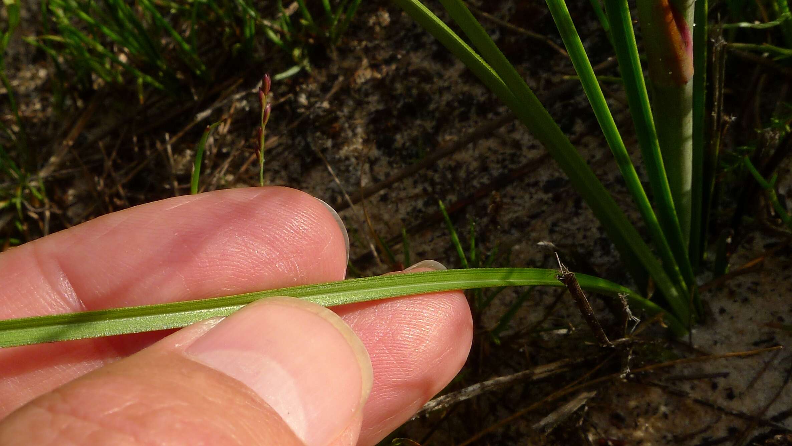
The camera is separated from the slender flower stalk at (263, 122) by 6 inches.
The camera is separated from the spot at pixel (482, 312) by 7 inches.
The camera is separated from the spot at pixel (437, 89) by 8 inches.
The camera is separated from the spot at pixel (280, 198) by 7 inches.
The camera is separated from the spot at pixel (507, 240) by 7 inches.
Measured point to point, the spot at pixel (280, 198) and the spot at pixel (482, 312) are 2 inches apart.
